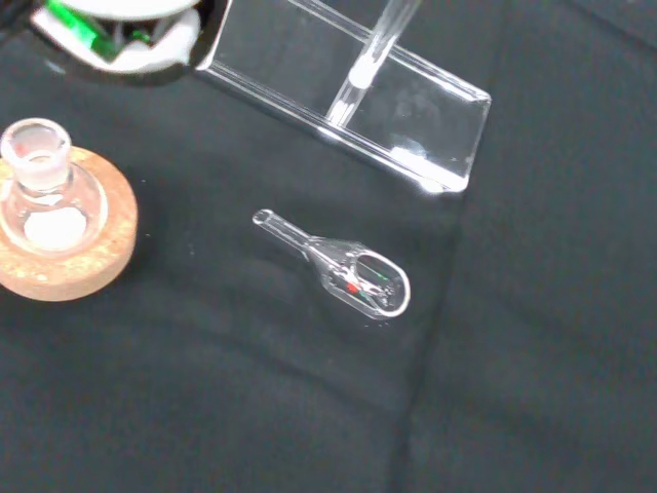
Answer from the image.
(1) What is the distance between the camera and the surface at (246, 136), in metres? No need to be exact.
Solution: The surface at (246, 136) sits about 0.41 m away.
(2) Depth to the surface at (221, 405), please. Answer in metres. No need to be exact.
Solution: Roughly 0.34 m from the viewpoint.
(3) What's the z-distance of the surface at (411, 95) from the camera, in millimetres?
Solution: Roughly 468 mm from the viewpoint.
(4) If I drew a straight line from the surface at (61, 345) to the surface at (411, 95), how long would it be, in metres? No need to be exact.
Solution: Around 0.29 m, point to point.
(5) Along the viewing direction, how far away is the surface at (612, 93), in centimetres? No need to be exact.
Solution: Somewhere near 55 cm.
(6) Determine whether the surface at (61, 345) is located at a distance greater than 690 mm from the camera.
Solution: No
